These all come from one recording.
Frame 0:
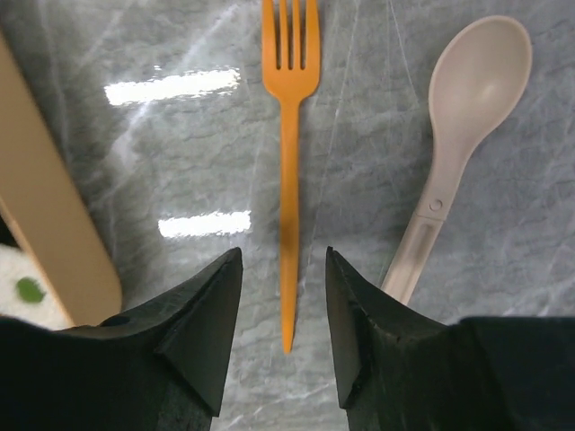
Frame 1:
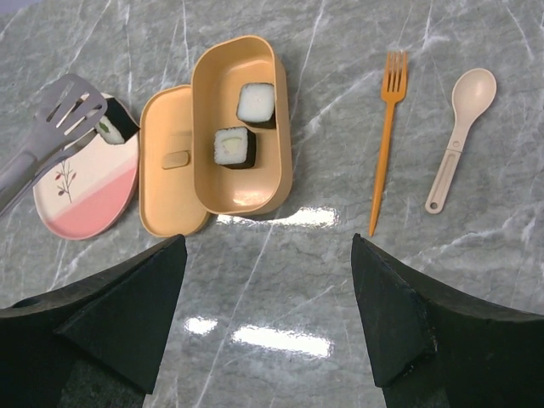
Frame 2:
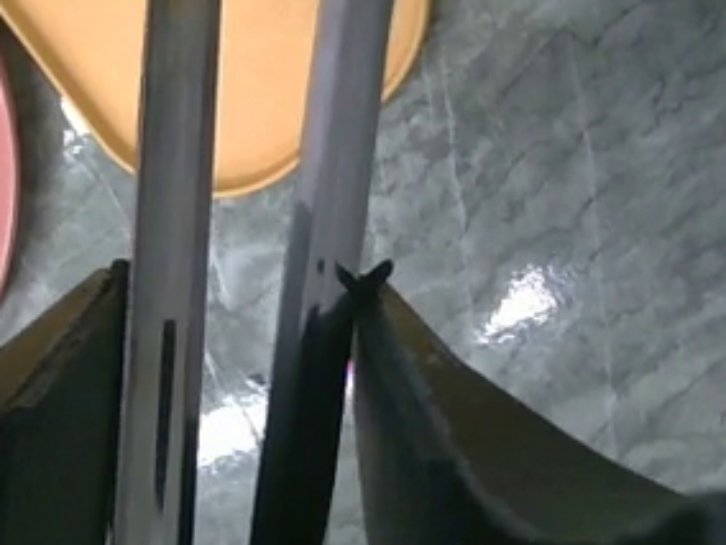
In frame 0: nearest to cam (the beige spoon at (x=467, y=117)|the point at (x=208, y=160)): the beige spoon at (x=467, y=117)
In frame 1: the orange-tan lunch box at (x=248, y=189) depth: 37cm
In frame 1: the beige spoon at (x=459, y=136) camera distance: 29cm
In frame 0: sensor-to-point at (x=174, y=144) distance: 16cm
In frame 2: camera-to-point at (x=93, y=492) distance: 12cm
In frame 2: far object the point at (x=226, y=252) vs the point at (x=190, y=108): the point at (x=226, y=252)
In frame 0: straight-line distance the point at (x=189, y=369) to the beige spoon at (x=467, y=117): 13cm
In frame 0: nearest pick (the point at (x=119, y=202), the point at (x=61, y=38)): the point at (x=61, y=38)
